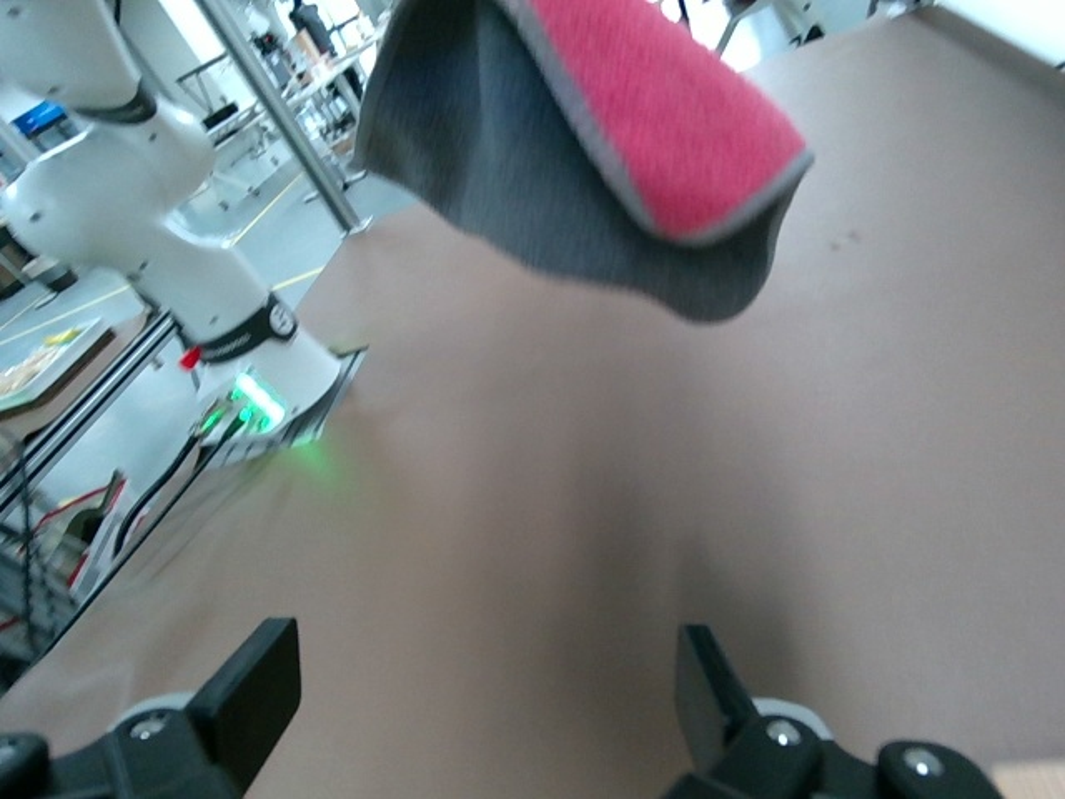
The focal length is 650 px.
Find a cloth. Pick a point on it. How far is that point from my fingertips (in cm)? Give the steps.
Where the fingertips would meet: at (494, 636), depth ~ 16.4 cm
Cloth: at (571, 132), depth ~ 19.0 cm
Ahead = object depth - fingertip depth = 19.0 - 16.4 = 2.6 cm
Right of the fingertips ~ 2.1 cm
Down from the fingertips ~ -13.9 cm
Straight-line distance = sqrt(ahead**2 + right**2 + down**2) = sqrt(2.6**2 + 2.1**2 + (-13.9)**2) = 14.3 cm
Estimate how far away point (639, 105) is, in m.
0.177
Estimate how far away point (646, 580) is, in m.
0.460
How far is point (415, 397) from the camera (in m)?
0.786
